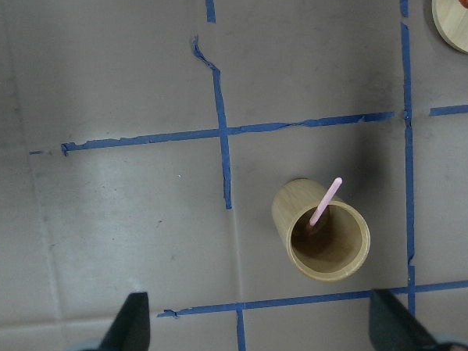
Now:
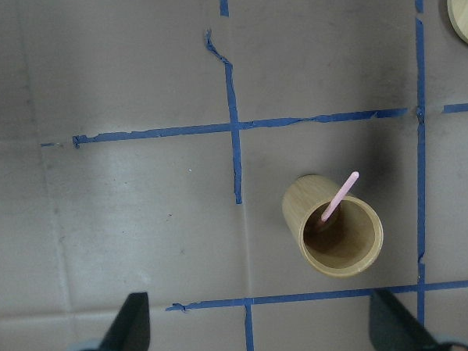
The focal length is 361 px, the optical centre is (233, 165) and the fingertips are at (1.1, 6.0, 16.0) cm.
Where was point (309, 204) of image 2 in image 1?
[297, 209]
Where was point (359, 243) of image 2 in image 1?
[347, 247]
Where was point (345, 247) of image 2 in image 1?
[334, 251]
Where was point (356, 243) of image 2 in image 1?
[344, 247]
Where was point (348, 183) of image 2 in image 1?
[332, 188]
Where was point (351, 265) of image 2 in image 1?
[339, 269]
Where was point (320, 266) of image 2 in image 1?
[308, 270]
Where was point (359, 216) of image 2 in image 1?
[347, 220]
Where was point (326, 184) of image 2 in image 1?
[314, 188]
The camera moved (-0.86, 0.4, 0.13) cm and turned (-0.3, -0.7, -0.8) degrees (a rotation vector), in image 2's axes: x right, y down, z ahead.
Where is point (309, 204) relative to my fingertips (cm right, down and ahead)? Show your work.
In image 1: (297, 209)
Lens distortion: small
Corrected for the turn = (297, 209) rotated by (0.3, 0.7, 0.8) degrees = (301, 208)
Parallax in x = 301 - 309 = -8 px, too small to triangulate
Depth by eye: about 35.8 cm
Right of the camera = (x - centre x) * depth / focal length = (309 - 233) * 35.8 / 361 = 7.5 cm
Down from the camera = (y - centre y) * depth / focal length = (204 - 165) * 35.8 / 361 = 3.9 cm
Offset = (right, down, depth) - fingertips = (7.5, 3.9, 35.8) - (1.1, 6.0, 16.0) = (6.4, -2.1, 19.8) cm
Between the fingers? no
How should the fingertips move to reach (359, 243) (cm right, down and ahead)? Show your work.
In image 1: (347, 247)
Lens distortion: small
Corrected for the turn = (347, 247) rotated by (0.3, 0.7, 0.8) degrees = (351, 247)
Parallax in x = 351 - 359 = -8 px, too small to triangulate
Depth by eye: about 38.2 cm
Right of the camera = (x - centre x) * depth / focal length = (359 - 233) * 38.2 / 361 = 13.3 cm
Down from the camera = (y - centre y) * depth / focal length = (243 - 165) * 38.2 / 361 = 8.3 cm
Offset = (right, down, depth) - fingertips = (13.3, 8.3, 38.2) - (1.1, 6.0, 16.0) = (12.2, 2.3, 22.2) cm
Between the fingers? no
